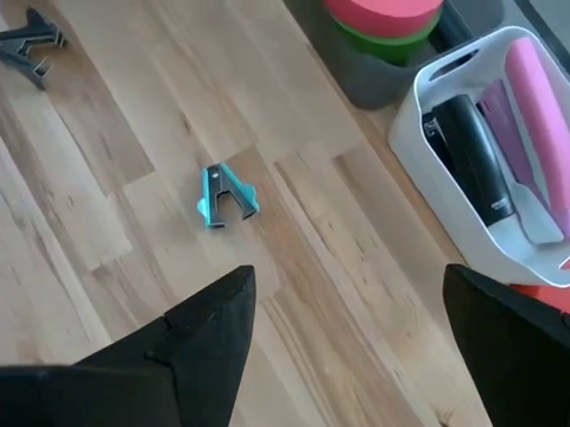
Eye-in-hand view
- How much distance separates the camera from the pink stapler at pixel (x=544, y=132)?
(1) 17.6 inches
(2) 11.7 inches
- (2) 11.7 inches
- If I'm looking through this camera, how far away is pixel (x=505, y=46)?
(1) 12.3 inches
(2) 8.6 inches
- (1) 12.3 inches
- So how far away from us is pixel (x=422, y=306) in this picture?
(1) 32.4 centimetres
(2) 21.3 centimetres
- (1) 32.4 centimetres
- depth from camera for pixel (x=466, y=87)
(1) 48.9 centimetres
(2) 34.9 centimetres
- (2) 34.9 centimetres
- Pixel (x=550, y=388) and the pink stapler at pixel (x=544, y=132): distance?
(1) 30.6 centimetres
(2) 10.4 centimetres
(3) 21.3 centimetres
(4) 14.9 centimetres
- (1) 30.6 centimetres
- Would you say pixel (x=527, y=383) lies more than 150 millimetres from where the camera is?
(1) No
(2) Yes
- (1) No
